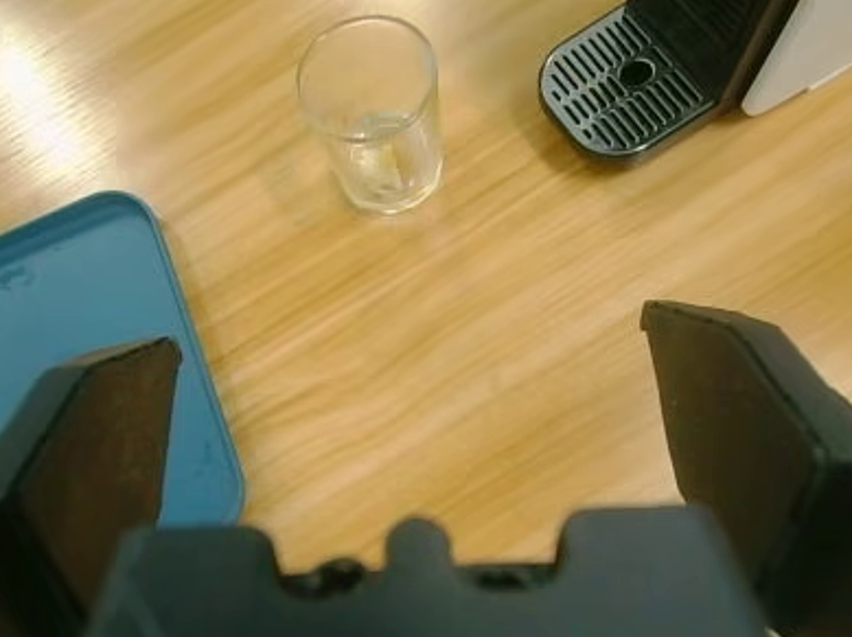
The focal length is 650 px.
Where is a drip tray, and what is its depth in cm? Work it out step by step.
Position in the image: (618, 93)
Edges: (570, 38), (661, 142)
Size in pixels = √((661 - 570)² + (142 - 38)²) = 138 px
Physical size ≈ 8.2 cm
Distance = focal length · physical size / size in pixels = 650 · 8.2 / 138 = 38.6 cm
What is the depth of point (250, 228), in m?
0.407
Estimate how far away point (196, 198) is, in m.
0.416
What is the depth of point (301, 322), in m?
0.389
